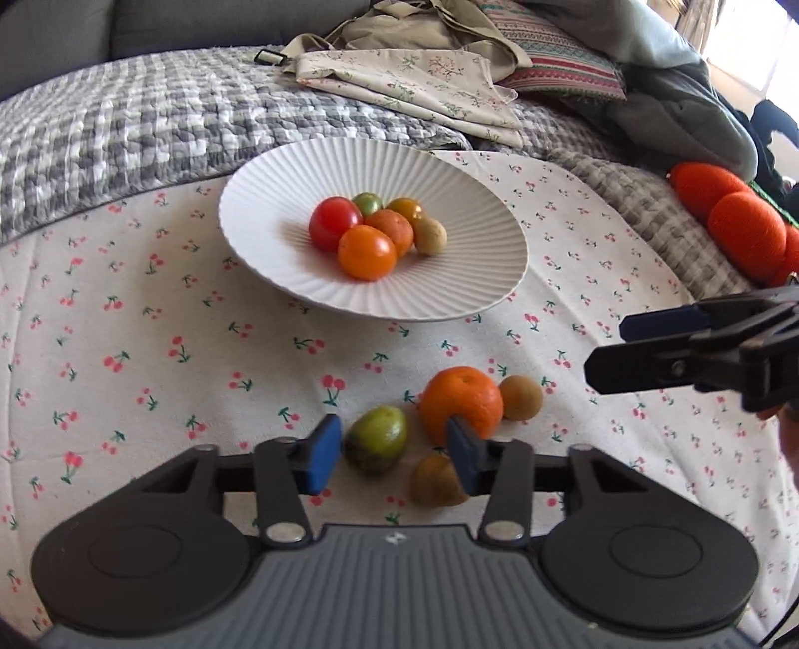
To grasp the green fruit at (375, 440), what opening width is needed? 2.6 cm
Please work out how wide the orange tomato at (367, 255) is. 3.6 cm
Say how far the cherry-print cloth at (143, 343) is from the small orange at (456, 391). 17.7 cm
